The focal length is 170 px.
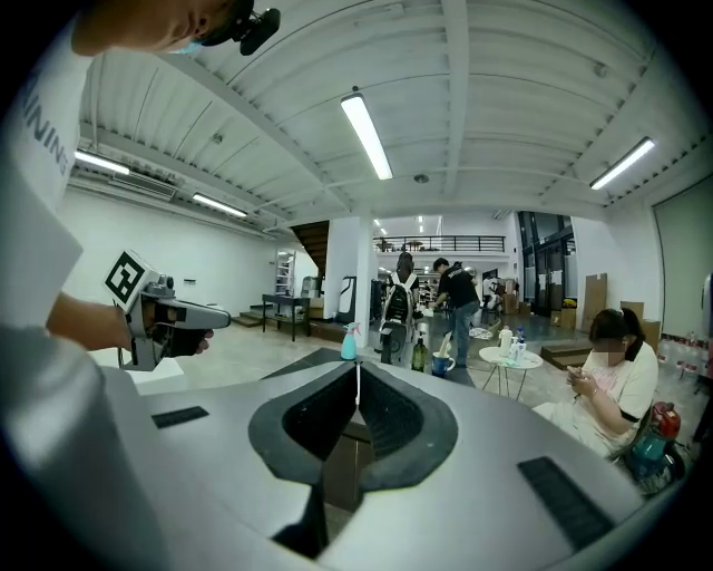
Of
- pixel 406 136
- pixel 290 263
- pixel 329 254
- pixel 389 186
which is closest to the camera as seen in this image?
pixel 406 136

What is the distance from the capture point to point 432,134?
1.456 meters

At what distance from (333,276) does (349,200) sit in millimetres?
1630

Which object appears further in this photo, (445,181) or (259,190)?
(259,190)

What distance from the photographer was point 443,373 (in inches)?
25.20

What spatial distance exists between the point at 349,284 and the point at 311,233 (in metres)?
1.877

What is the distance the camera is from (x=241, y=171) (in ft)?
6.972

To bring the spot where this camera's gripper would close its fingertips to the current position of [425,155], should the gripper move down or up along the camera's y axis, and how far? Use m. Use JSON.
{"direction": "up", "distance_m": 1.691}

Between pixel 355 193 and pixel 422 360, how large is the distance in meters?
3.059

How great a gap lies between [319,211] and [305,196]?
51.1cm

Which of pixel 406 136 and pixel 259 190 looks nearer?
pixel 406 136

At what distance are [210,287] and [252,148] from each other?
3.611m

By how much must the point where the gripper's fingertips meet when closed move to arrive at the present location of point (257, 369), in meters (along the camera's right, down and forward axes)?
(-1.321, 1.120, 1.797)

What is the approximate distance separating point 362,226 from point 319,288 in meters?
2.308

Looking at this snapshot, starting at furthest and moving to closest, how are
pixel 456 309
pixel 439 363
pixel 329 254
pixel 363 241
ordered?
pixel 329 254, pixel 363 241, pixel 456 309, pixel 439 363

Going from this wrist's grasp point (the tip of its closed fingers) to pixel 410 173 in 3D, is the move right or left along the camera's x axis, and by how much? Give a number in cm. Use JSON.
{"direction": "right", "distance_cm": 80.2}

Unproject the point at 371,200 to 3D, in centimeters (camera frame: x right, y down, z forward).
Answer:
(26.2, -157.6, 309.6)

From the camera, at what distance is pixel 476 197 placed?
233.7cm

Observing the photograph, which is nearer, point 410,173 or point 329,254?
point 410,173

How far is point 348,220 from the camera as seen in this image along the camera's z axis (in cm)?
385.8

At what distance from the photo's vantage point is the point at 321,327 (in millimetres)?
3365

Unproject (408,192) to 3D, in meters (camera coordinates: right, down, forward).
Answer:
(0.912, -1.615, 2.802)

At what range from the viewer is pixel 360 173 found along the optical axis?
235.4 cm

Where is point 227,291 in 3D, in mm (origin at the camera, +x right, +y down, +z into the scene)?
(-3618, 289, 4023)

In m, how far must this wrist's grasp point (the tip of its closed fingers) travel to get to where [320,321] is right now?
3.694

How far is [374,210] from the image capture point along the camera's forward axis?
3.122m

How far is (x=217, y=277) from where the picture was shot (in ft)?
12.315
